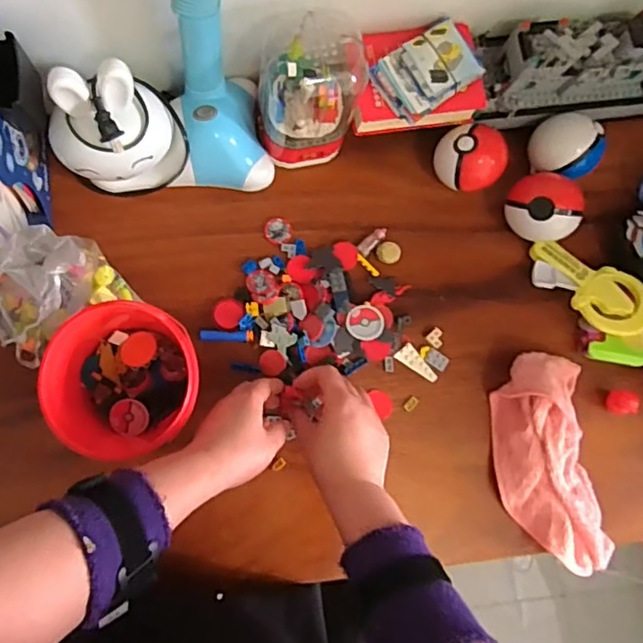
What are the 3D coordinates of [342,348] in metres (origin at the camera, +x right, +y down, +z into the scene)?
(0.019, 0.026, 0.625)

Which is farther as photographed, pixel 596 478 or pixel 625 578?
pixel 625 578

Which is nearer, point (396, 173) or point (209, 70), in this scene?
point (209, 70)

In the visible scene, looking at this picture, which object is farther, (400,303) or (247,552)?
(400,303)

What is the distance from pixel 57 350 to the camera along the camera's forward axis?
0.47m

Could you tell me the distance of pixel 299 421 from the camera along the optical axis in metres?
0.56

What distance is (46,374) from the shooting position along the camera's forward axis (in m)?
0.47

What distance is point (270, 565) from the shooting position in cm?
59.7

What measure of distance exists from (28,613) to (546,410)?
0.48m

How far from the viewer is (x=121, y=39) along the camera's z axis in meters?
0.52

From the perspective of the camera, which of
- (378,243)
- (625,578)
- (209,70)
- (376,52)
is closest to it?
(209,70)

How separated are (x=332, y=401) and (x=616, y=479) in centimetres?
33.6

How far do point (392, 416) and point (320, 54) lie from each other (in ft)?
1.23

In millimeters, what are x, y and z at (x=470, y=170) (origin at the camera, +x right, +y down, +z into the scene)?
(158, -167, 629)

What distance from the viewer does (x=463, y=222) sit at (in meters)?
0.67

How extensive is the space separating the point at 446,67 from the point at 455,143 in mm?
79

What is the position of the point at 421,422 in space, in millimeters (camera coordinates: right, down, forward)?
(102, 105, 639)

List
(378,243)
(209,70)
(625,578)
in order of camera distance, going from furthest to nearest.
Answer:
(625,578)
(378,243)
(209,70)

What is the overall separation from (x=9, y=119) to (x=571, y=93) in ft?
1.94

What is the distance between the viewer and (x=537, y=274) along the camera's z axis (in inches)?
26.00

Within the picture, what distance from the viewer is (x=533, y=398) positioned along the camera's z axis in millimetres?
606

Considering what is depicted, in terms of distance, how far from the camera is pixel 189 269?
62.1 cm

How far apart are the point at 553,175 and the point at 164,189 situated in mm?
430
